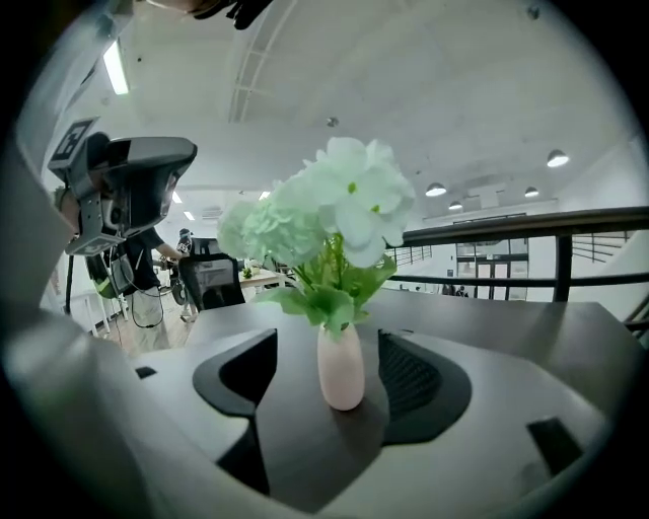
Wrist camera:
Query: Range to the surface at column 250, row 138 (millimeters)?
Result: 2162 mm
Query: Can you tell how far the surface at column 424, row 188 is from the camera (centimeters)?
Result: 491.9 cm
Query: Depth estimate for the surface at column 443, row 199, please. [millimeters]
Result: 5384 mm
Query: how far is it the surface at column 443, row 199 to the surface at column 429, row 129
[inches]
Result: 160.0 in
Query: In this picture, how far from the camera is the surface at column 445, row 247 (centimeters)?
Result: 641.9 cm
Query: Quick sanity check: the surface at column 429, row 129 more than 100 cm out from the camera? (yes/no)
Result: Yes
